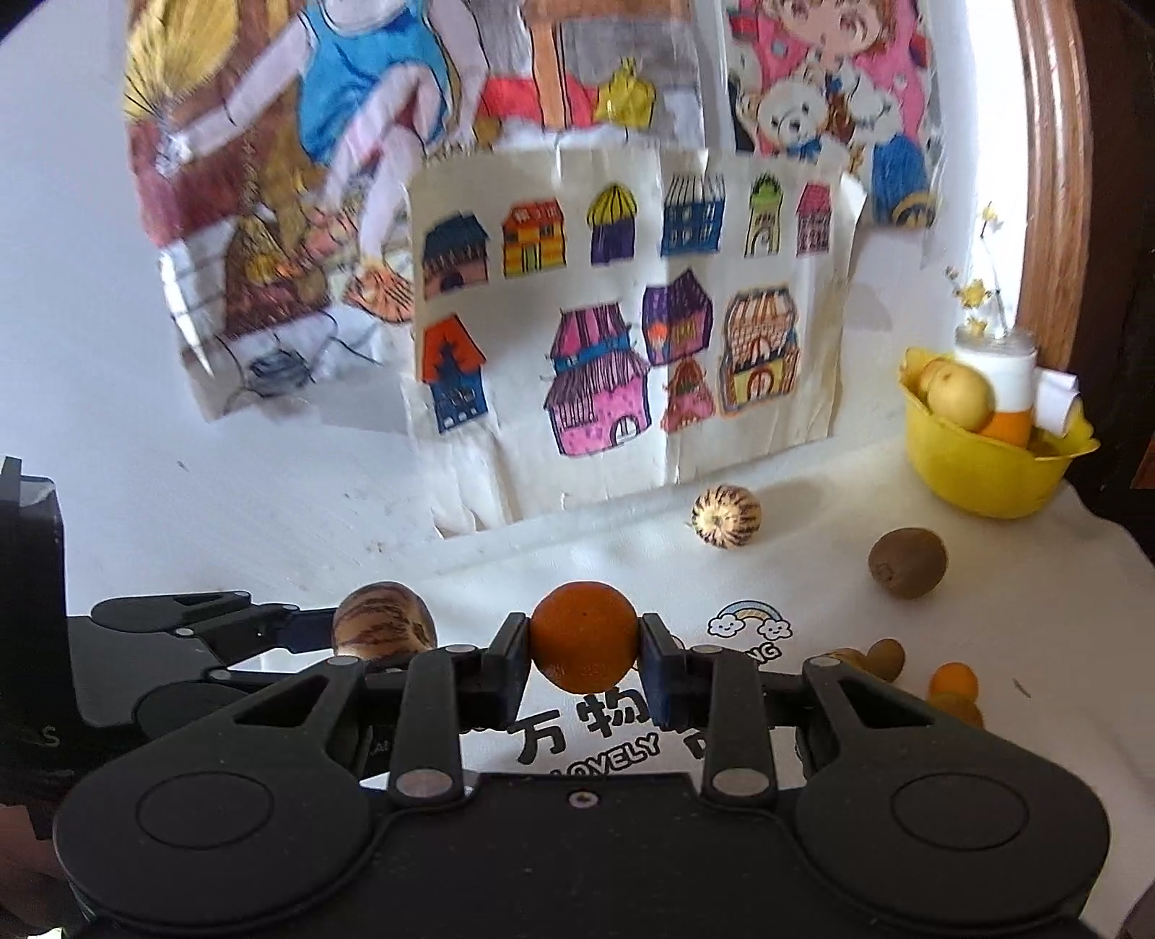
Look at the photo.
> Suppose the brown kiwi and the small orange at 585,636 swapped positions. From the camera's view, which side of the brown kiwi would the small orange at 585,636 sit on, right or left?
right
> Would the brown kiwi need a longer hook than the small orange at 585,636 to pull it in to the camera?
yes
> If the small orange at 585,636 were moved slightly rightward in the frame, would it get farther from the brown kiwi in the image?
no
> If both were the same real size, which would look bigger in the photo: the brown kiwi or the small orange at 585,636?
the small orange
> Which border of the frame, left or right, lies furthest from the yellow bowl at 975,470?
left
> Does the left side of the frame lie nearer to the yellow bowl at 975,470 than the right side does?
no
